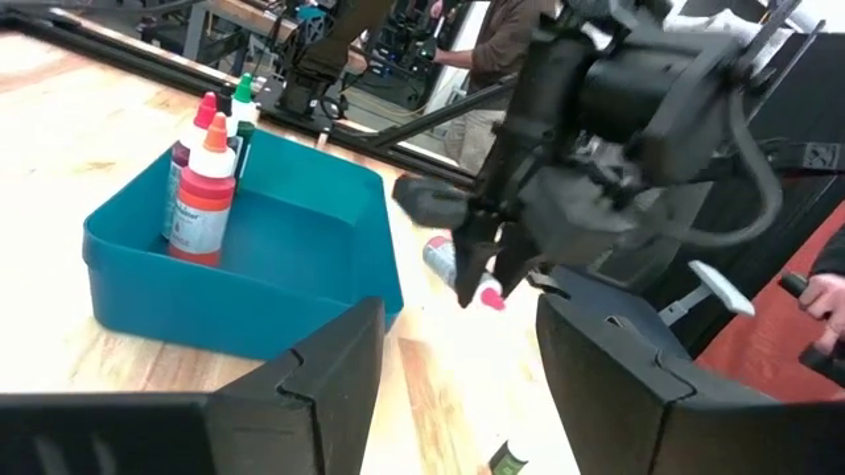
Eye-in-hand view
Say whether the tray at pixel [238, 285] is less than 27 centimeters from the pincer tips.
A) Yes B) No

A

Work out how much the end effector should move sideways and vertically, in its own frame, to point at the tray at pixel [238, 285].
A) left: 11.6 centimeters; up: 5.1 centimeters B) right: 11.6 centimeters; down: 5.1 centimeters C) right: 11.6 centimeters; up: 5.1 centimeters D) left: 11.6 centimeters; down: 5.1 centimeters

D

